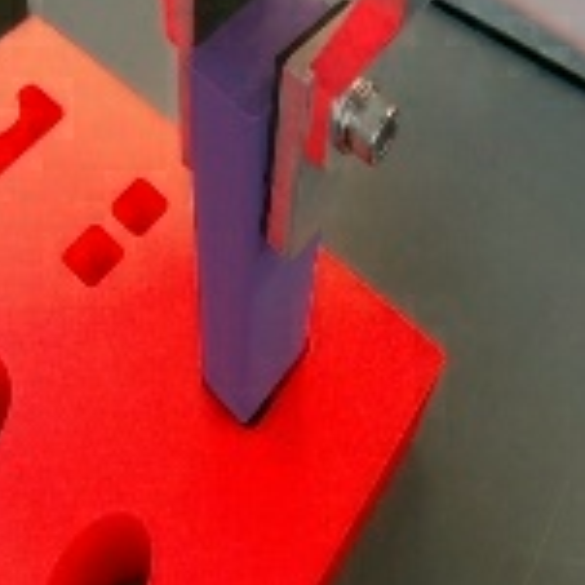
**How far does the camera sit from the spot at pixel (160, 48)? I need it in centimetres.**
35.6 centimetres

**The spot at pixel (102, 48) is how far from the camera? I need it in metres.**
0.353 metres

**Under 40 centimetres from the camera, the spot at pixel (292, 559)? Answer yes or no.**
yes

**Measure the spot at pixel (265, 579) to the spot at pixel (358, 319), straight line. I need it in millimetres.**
78 millimetres

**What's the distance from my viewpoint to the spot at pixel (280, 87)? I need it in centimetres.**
11.7 centimetres

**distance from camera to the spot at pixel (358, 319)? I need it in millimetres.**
221 millimetres

